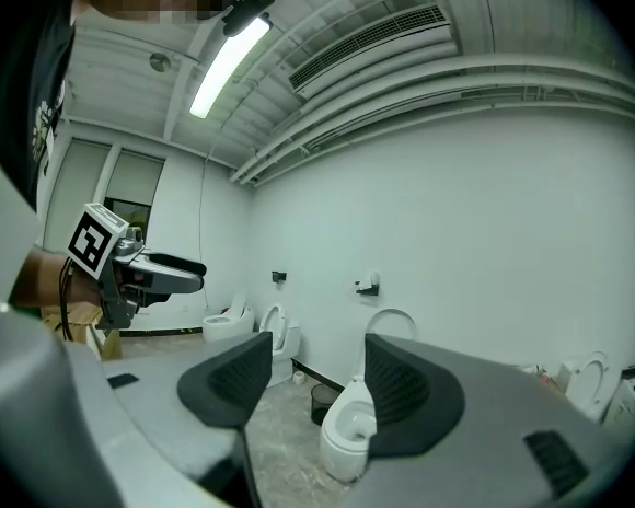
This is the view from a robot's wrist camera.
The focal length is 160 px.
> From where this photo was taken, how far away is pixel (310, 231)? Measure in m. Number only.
1.85
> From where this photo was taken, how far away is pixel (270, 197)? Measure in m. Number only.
2.49
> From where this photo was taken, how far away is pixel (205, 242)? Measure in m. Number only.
2.32
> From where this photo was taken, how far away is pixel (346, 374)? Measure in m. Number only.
1.35
